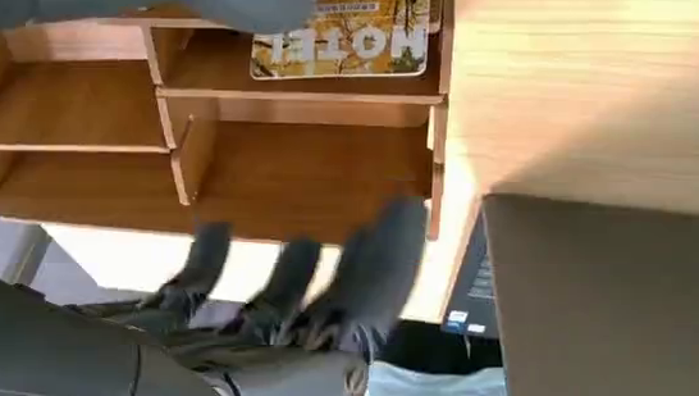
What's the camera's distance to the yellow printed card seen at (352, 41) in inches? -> 6.6
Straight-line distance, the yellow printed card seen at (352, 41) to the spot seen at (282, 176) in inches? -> 3.3
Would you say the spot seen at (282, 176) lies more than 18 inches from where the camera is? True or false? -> False.
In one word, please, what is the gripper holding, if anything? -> Nothing
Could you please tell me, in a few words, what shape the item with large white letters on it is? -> Rectangular with rounded corners
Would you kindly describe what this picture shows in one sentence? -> Dark robotic fingers reach over a wooden organiser with several compartments, one of which contains a yellow printed card, on a light wooden surface.
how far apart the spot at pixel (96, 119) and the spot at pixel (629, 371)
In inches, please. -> 10.1
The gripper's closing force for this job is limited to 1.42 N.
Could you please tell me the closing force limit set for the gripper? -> The closing force limit is 1.42 N.
